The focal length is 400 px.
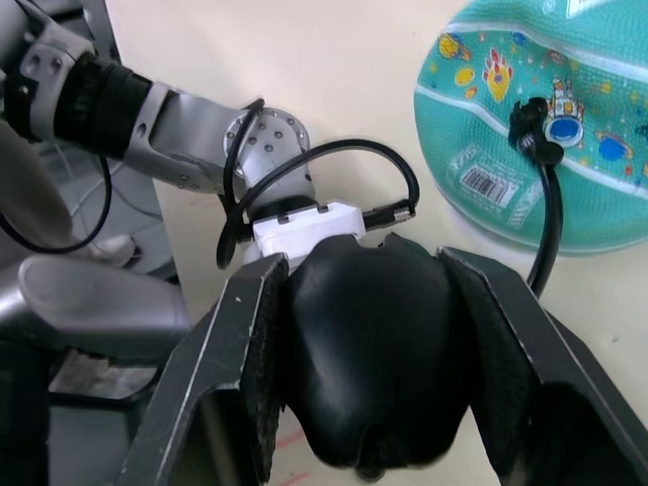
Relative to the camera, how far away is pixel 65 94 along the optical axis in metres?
0.222

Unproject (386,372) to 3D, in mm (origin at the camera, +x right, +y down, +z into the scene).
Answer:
(11, 23, 67)

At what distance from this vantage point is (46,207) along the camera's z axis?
0.848 metres

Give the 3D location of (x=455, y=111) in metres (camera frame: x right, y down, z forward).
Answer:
(0.088, -0.085, 0.267)

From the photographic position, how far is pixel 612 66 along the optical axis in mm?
199

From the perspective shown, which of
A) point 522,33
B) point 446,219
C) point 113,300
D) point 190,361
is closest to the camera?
point 190,361

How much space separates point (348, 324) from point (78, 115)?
0.232 metres

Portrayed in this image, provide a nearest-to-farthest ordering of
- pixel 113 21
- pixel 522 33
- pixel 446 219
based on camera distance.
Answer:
pixel 522 33
pixel 446 219
pixel 113 21

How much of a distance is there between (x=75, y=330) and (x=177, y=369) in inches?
15.28

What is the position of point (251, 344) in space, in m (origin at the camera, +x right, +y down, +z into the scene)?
(-0.012, 0.017, 0.064)

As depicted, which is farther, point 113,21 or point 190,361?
point 113,21

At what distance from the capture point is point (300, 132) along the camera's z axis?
0.827 feet

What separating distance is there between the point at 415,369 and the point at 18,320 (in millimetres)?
407

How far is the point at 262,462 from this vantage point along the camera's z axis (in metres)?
0.066

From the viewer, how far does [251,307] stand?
0.070 meters

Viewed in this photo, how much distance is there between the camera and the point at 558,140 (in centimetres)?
21.9

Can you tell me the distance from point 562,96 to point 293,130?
154 mm

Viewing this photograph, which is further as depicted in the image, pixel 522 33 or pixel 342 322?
pixel 522 33

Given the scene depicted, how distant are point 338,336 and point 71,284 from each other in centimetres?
40.2

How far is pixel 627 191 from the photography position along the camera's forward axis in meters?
0.199

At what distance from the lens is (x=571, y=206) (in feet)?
0.714

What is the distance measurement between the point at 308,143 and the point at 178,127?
0.268 ft

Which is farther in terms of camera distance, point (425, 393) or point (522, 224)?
point (522, 224)
